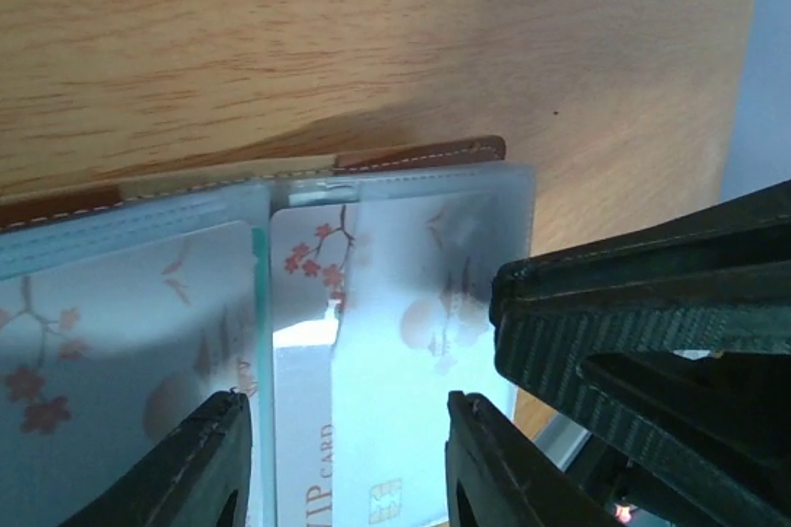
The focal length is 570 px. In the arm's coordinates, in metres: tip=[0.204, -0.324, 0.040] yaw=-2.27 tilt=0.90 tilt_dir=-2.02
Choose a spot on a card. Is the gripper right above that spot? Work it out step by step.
Card: pixel (35, 383)
Spot straight below the gripper: (265, 382)
Error right in the picture: about -0.039 m
Error up in the picture: about 0.017 m
Picture right, in the arm's axes = (cos(yaw), sin(yaw)) = (cos(-2.27), sin(-2.27)) = (-0.644, -0.765)
Picture up, in the arm's axes = (-sin(yaw), cos(yaw)) = (0.765, -0.644)
Move = error right * picture right + error up * picture up = -0.039 * (-0.644, -0.765) + 0.017 * (0.765, -0.644) = (0.038, 0.019) m
New position = tip + move = (0.204, -0.324) + (0.038, 0.019) = (0.242, -0.305) m
Length of the move = sqrt(0.038^2 + 0.019^2) = 0.042 m
Lined up (within 0.02 m)? 0.042 >= 0.02, so no
